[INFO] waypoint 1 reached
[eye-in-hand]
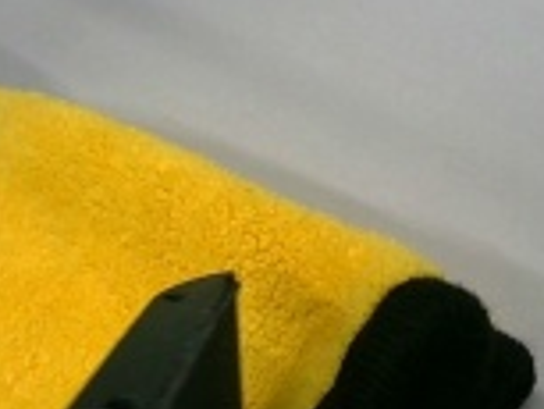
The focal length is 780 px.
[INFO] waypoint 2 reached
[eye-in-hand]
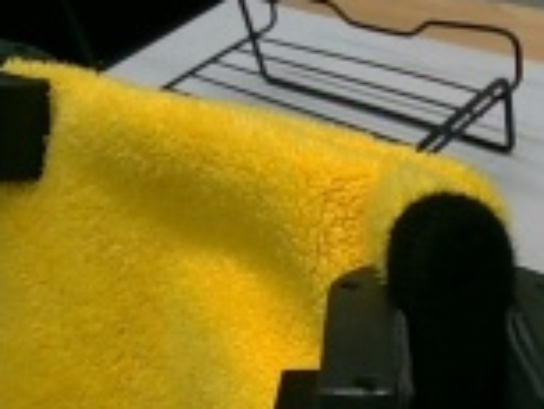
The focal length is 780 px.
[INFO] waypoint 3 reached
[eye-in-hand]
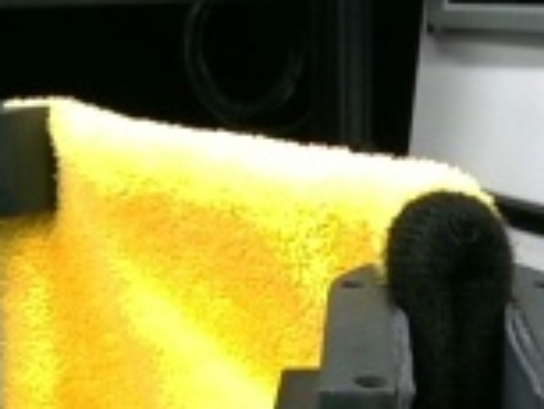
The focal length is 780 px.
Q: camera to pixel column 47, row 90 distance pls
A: 1239 millimetres
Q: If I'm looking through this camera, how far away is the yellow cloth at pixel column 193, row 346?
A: 168 millimetres
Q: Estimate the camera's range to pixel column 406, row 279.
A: 93 millimetres
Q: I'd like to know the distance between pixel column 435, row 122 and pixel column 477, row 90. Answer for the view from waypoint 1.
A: 11 millimetres
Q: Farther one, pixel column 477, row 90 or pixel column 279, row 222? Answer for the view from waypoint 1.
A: pixel column 477, row 90
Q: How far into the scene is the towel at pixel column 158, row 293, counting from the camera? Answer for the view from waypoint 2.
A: 170 millimetres
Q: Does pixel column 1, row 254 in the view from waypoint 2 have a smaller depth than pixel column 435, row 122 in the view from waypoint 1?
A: no
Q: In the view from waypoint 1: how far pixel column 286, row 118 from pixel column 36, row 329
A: 68 millimetres
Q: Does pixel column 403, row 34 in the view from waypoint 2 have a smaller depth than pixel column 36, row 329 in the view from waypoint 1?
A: no
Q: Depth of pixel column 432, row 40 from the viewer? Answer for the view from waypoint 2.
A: 520 millimetres
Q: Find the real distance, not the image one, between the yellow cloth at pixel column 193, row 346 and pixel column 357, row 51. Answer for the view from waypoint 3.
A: 1196 millimetres
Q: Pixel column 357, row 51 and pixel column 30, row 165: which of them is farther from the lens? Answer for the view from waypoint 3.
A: pixel column 357, row 51
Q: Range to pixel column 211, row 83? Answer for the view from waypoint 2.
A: 552 millimetres
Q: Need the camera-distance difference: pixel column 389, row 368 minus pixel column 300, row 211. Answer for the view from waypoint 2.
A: -67 millimetres
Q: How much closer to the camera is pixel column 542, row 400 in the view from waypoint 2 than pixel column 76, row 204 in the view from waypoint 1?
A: 66 millimetres
